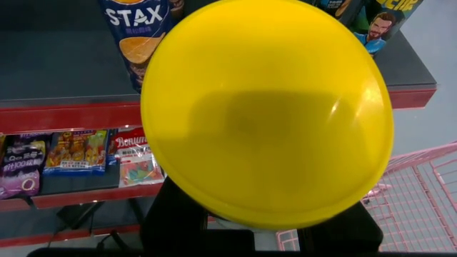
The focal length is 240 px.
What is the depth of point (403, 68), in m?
0.425
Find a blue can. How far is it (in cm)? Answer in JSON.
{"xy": [138, 18], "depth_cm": 22.4}
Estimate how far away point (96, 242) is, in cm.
100.9
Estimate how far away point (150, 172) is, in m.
0.700
